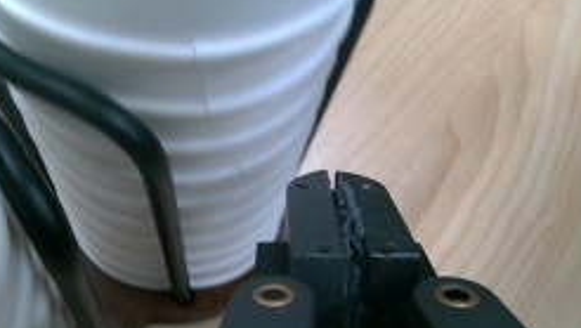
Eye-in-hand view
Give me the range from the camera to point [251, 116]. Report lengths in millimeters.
Somewhere near 114 mm.
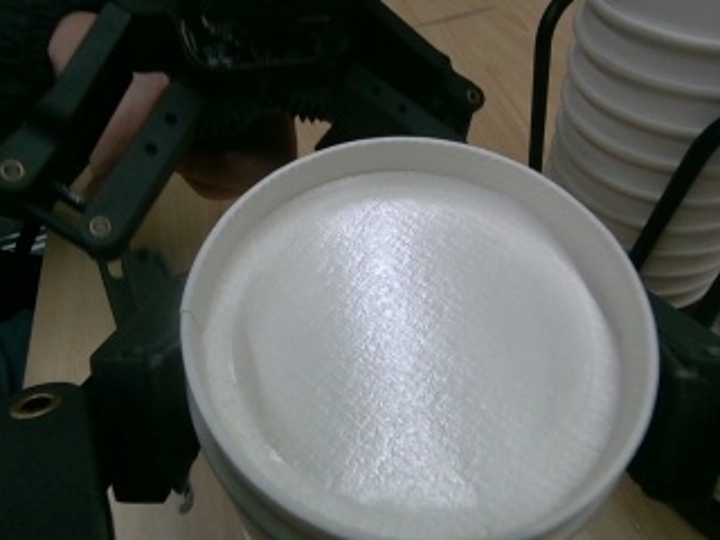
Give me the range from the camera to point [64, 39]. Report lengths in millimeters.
Somewhere near 201 mm.
